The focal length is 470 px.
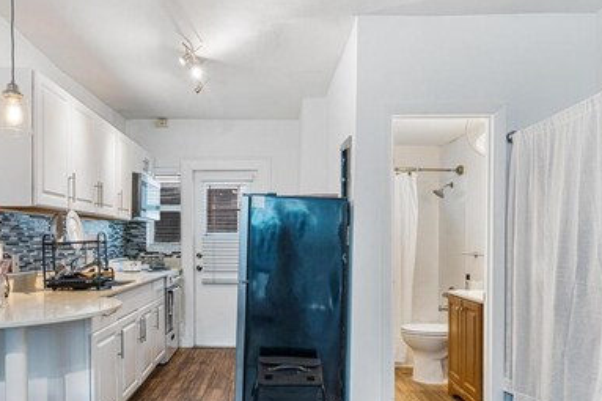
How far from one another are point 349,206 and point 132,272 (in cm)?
232

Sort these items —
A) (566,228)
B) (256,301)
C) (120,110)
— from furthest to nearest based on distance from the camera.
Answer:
(120,110) > (256,301) > (566,228)

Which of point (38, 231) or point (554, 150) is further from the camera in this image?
point (38, 231)

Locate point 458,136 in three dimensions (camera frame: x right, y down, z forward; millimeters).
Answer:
(1436, -574, 4690)

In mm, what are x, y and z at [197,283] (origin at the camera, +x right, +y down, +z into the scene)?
(-1206, 965, 5246)

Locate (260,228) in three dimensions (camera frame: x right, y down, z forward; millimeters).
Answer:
(-269, 187, 2971)

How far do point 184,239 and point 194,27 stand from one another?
2.71m

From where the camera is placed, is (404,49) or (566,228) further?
(404,49)

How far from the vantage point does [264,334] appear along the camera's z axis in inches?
115

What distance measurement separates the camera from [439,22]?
3.18m

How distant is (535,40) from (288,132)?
9.16ft

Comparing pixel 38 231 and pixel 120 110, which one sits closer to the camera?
pixel 38 231

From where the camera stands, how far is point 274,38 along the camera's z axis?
337 cm

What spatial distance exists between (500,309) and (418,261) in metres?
1.88

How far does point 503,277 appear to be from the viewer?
9.93 feet

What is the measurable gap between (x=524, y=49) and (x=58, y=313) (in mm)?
3093

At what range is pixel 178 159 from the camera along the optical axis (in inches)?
212

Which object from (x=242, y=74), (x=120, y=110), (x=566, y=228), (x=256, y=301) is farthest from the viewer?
(x=120, y=110)

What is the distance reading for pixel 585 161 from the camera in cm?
237

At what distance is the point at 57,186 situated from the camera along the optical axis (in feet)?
9.24

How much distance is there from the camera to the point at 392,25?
314 cm

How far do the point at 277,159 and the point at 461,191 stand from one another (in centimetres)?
198

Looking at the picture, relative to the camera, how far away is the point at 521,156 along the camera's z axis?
296cm
